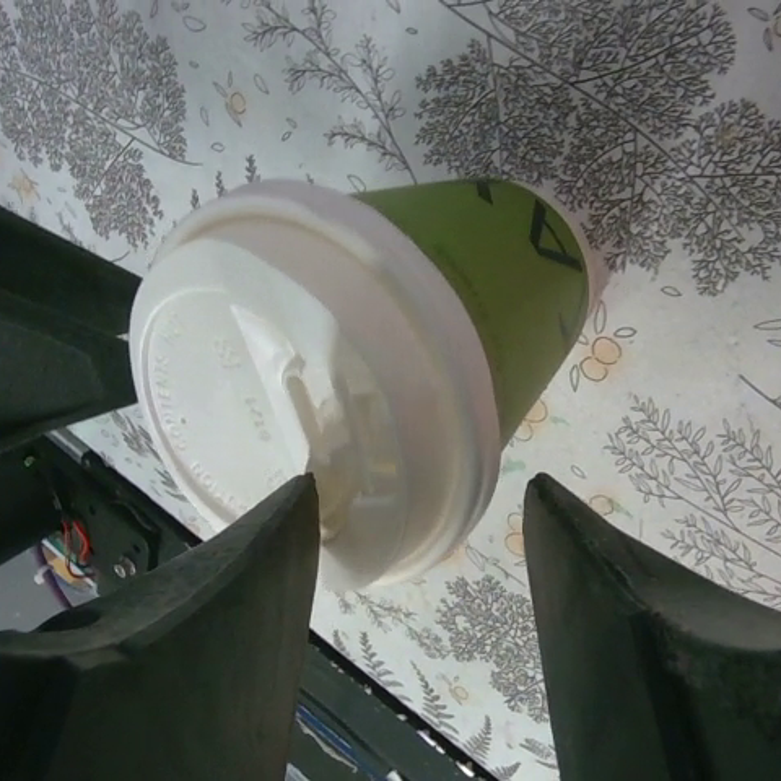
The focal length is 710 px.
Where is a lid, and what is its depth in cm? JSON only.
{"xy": [309, 357], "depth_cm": 12.6}
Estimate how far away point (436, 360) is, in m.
0.123
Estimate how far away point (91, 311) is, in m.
0.187
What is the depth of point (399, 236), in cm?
12.9
